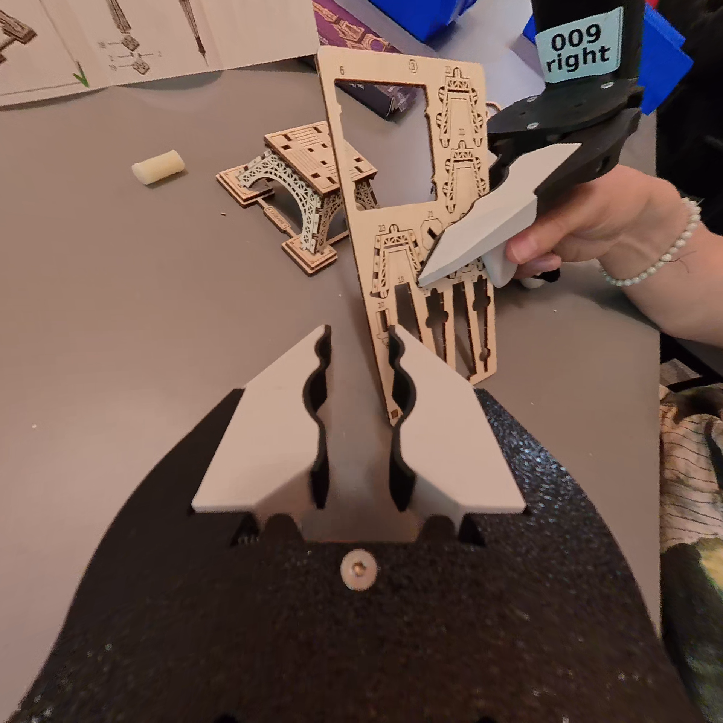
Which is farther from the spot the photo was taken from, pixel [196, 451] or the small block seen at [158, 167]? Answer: The small block seen at [158, 167].
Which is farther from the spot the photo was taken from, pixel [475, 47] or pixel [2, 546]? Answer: Pixel [475, 47].
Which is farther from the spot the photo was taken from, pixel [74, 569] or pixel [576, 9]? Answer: Pixel [576, 9].
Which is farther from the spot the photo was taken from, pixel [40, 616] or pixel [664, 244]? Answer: Pixel [664, 244].
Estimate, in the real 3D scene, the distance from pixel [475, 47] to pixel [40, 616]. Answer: Approximately 68.8 centimeters.
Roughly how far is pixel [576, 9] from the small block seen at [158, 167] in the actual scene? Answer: Approximately 23.2 centimeters.
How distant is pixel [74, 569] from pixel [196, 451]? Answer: Approximately 8.0 centimeters.
